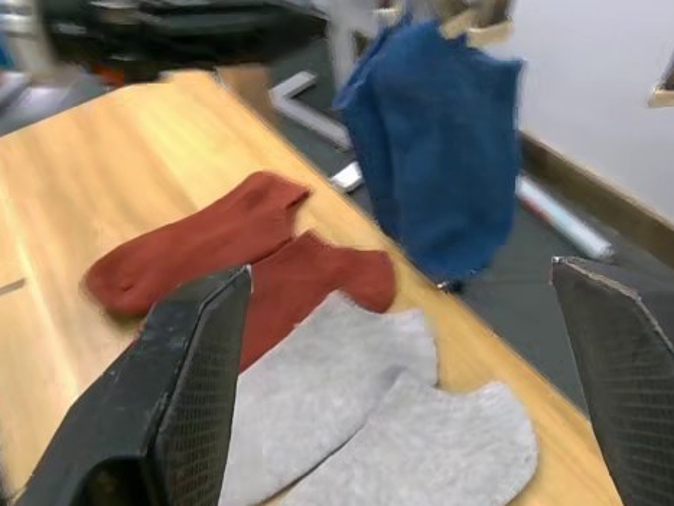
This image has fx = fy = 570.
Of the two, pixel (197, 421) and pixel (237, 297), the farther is pixel (237, 297).
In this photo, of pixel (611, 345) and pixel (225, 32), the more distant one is pixel (225, 32).
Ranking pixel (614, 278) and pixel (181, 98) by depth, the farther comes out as pixel (181, 98).
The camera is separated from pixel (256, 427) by 36.1 centimetres.
